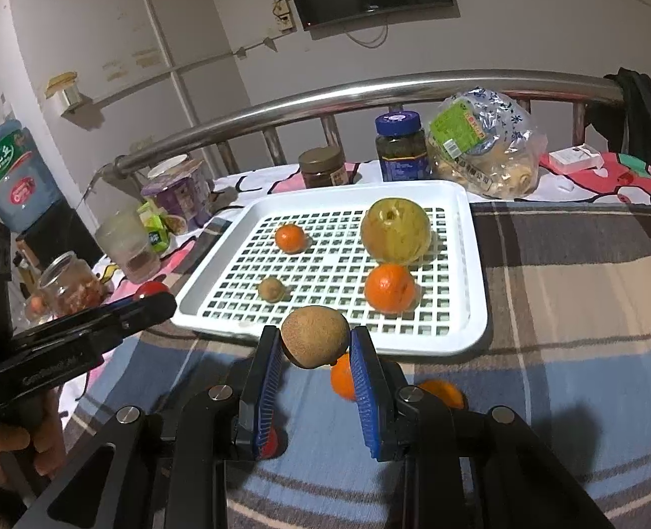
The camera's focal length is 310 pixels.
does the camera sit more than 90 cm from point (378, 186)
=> Nope
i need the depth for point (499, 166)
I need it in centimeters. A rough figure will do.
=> 36
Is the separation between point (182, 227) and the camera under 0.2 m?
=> Nope
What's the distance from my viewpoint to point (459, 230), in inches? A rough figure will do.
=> 13
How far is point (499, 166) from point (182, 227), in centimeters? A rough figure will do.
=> 54
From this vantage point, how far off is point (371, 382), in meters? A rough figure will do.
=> 0.08
